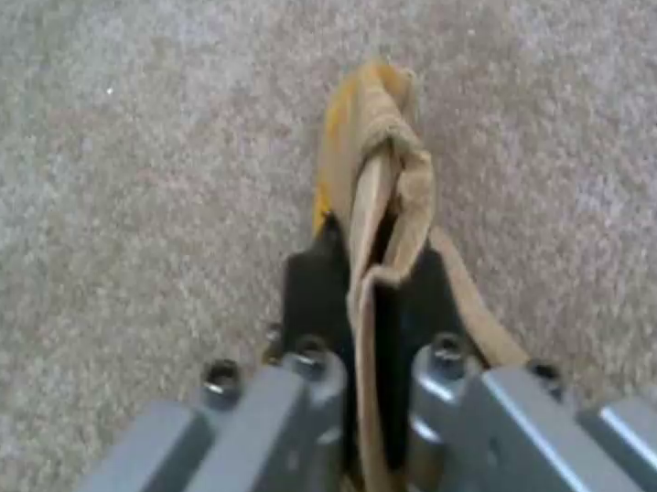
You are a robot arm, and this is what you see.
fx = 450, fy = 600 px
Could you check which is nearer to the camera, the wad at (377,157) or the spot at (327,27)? The nearer one is the wad at (377,157).
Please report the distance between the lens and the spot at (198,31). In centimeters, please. It's about 18cm away.
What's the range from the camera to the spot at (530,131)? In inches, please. Approximately 6in.
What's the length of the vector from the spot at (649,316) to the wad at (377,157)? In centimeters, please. Estimated: 8cm.
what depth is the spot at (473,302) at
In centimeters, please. It's roughly 12cm from the lens.
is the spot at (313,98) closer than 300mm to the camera Yes.
